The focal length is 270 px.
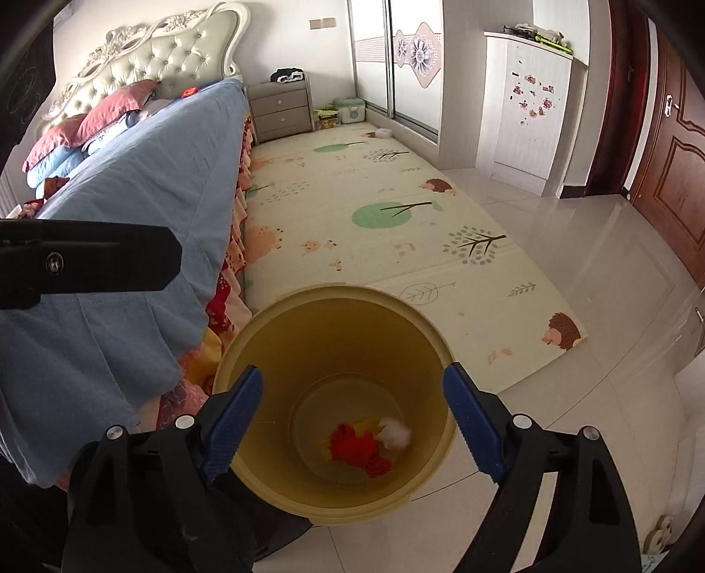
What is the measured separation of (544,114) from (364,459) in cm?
131.3

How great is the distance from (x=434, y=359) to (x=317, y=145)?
149.9 cm

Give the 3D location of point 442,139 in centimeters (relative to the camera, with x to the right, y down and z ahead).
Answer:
(42.0, -72.0, 104.6)

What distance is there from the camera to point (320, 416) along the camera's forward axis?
484 millimetres

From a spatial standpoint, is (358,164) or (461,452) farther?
(358,164)

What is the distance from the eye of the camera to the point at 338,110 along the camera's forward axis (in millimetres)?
1644

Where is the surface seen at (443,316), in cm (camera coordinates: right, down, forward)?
(22.5, 4.9, 63.3)

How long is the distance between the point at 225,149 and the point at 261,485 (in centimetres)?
83.2

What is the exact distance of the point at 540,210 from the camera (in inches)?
36.85

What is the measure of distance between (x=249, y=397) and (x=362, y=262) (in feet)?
2.241

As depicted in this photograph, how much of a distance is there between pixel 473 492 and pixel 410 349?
1.122ft

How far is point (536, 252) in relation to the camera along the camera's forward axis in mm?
767

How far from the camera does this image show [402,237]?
2.698 ft

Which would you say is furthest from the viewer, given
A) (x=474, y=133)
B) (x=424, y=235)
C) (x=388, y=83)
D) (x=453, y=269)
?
(x=388, y=83)

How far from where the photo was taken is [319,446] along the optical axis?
443mm

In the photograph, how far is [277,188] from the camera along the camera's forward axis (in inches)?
42.75

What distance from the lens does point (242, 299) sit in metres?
0.703

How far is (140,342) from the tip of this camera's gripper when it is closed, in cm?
19.4

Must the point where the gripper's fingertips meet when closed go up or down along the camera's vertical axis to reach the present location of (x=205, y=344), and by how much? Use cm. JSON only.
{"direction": "down", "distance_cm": 2.4}

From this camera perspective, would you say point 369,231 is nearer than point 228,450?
No

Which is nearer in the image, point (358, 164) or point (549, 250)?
point (549, 250)

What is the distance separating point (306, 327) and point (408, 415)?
9.85 inches

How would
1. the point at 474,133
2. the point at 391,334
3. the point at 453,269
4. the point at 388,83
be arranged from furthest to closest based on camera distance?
the point at 388,83, the point at 474,133, the point at 453,269, the point at 391,334

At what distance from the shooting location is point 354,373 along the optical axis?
0.521 meters

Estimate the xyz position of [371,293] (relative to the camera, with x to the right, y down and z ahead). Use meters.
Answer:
(0.026, -0.004, 0.358)

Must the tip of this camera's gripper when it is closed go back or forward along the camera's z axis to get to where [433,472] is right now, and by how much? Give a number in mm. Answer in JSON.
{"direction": "forward", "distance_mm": 82}

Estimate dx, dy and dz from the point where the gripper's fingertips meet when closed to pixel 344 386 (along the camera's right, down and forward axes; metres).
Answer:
(-0.014, 0.141, 0.386)
